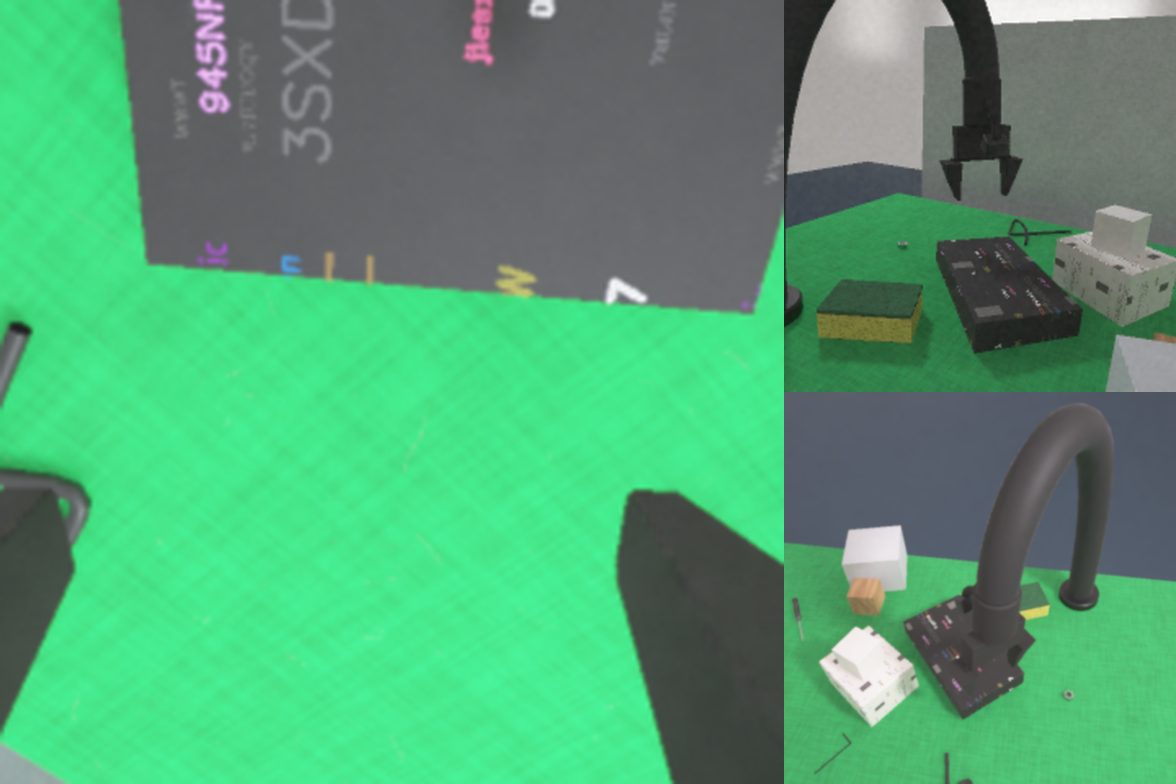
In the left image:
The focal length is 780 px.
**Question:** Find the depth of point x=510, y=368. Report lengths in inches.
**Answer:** 8.9 inches

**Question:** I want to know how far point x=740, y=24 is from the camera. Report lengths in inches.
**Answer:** 5.7 inches

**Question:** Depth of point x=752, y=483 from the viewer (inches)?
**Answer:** 9.4 inches

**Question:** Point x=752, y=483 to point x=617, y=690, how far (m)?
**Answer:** 0.098 meters

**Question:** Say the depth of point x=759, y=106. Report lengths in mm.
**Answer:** 151 millimeters

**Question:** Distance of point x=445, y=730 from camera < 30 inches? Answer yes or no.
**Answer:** yes

